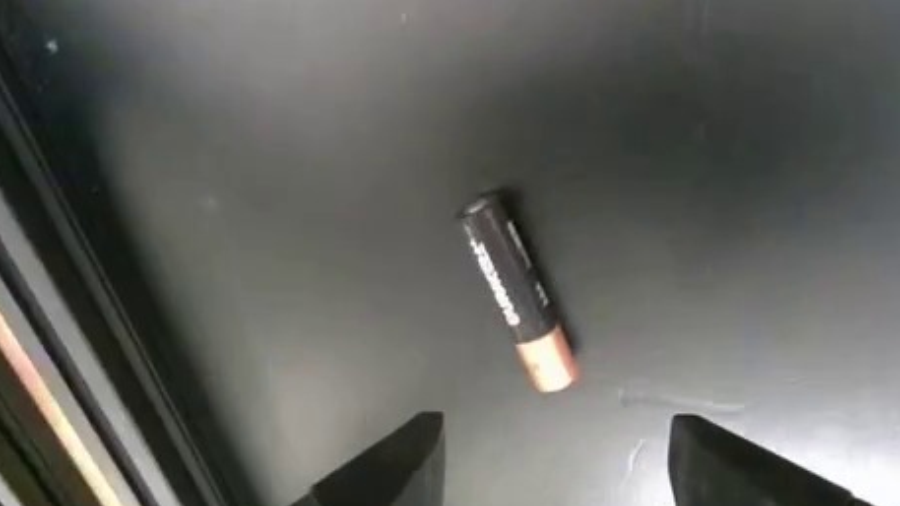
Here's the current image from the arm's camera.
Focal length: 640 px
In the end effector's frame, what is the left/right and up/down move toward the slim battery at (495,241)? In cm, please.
left: 1.1cm, up: 2.6cm

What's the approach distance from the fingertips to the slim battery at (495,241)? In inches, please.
1.6in

